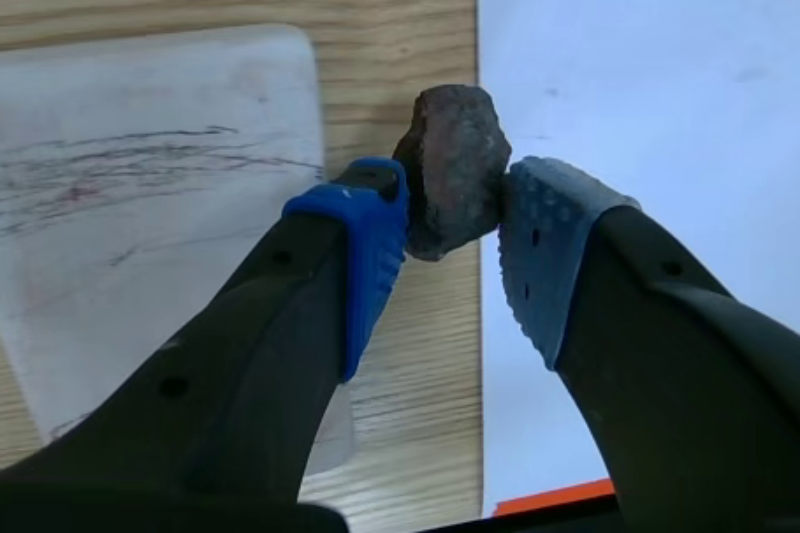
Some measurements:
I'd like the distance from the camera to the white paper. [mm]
134mm
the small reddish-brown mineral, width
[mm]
21mm
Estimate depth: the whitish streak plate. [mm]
123mm
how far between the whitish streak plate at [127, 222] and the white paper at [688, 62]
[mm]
110mm
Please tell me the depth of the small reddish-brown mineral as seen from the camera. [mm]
141mm
